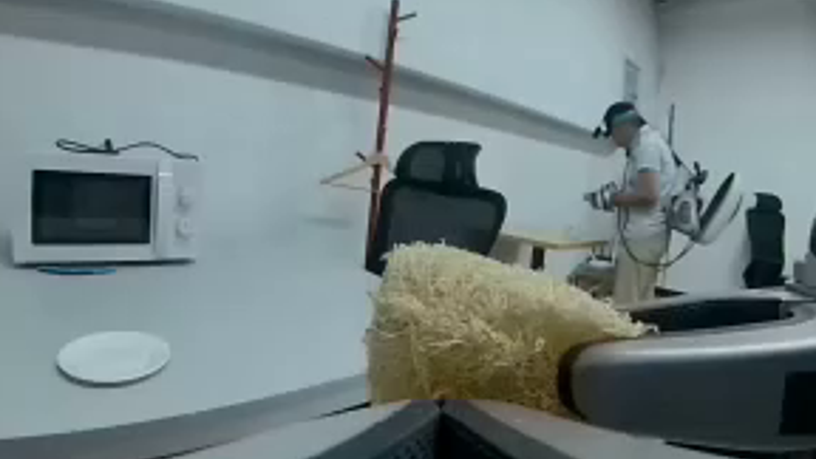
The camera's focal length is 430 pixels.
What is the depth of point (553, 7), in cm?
264.8
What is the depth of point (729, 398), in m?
0.095
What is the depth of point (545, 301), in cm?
12.3
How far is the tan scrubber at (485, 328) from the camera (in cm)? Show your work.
Physical size ≈ 7.8 cm
Edge pixels: (373, 321), (628, 337)
Apparent size = √((628 - 373)² + (337 - 321)²) = 256 px
Depth = focal length × physical size / apparent size = 430 × 7.8 / 256 = 13.1 cm
